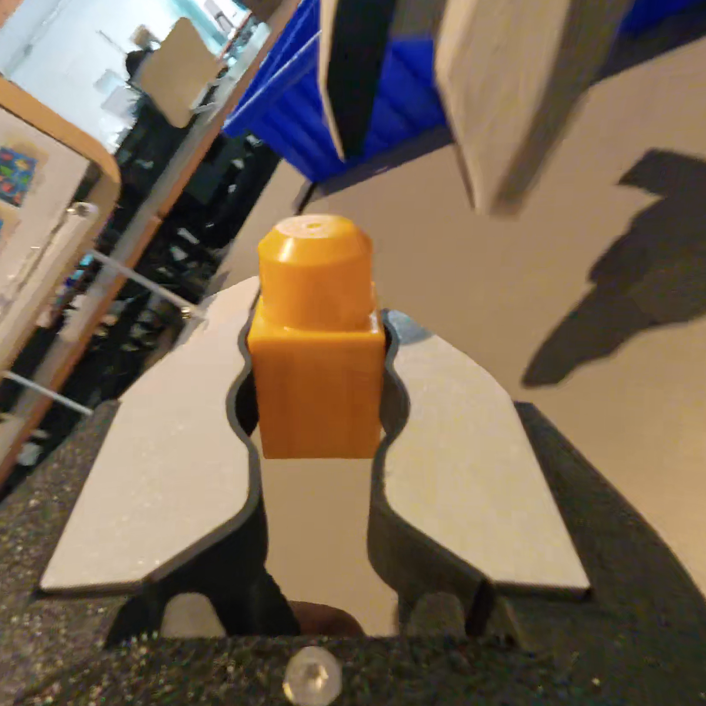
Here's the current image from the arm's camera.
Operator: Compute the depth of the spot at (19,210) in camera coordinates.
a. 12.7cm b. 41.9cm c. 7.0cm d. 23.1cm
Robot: b
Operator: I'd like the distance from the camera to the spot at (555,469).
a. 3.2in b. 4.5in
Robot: a
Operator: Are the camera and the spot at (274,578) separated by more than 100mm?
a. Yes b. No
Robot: a
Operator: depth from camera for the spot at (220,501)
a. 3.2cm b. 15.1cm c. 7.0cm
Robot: c
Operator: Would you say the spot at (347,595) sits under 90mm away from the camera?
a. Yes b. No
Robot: b
